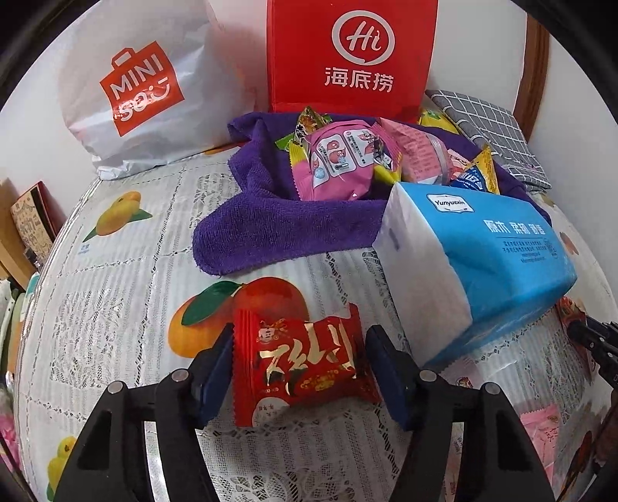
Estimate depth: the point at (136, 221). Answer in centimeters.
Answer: around 17.4 cm
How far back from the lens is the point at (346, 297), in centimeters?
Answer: around 13.8 cm
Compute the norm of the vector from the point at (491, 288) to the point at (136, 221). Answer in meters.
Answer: around 0.256 m
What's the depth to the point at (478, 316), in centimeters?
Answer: around 7.1 cm
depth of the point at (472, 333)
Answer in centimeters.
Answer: around 7.9 cm
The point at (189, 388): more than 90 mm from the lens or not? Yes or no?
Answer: no
